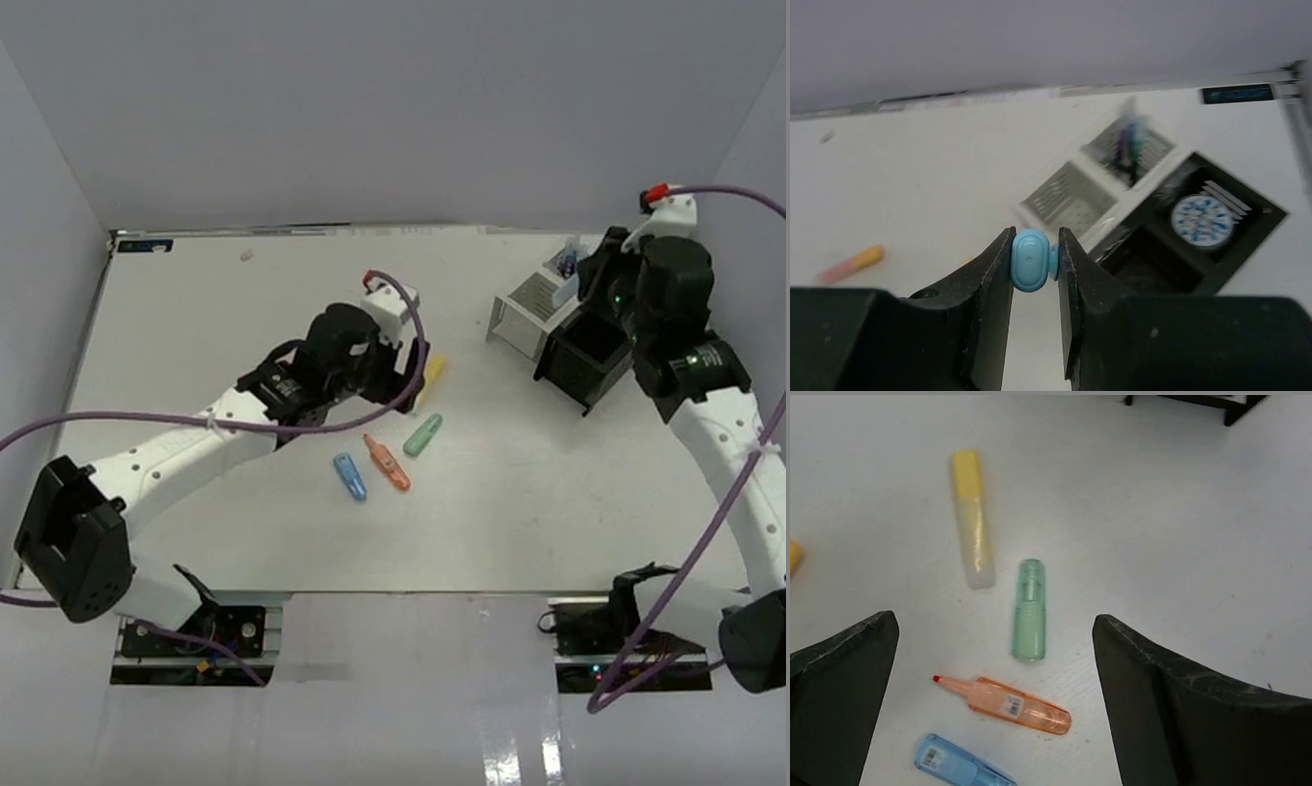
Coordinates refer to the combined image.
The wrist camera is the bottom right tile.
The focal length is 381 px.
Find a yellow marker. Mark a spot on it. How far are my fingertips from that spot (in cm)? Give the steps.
Where the fingertips would meet: pixel (993, 621), depth ≈ 14.9 cm
Yellow marker: pixel (973, 518), depth ≈ 32.0 cm
Forward = object depth - fingertip depth = 32.0 - 14.9 = 17.1 cm
Right of the fingertips ≈ -2.3 cm
Down from the fingertips ≈ -6.8 cm
Total distance = sqrt(forward^2 + right^2 + down^2) = sqrt(17.1^2 + (-2.3)^2 + (-6.8)^2) = 18.5 cm
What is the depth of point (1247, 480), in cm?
36.1
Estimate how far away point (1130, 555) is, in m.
0.341
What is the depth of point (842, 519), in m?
0.325
